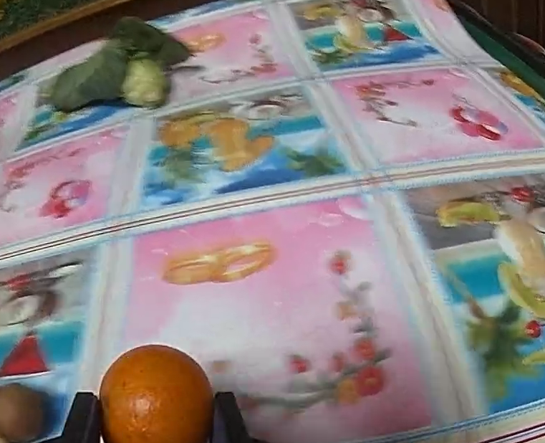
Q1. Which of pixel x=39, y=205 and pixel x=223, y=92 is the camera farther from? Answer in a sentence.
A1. Between pixel x=39, y=205 and pixel x=223, y=92, the object deeper in the scene is pixel x=223, y=92.

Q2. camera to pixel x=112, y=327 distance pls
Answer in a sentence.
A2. The depth of pixel x=112, y=327 is 7.3 inches.

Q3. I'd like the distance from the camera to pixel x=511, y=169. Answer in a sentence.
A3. The distance from the camera to pixel x=511, y=169 comes out to 9.3 inches.

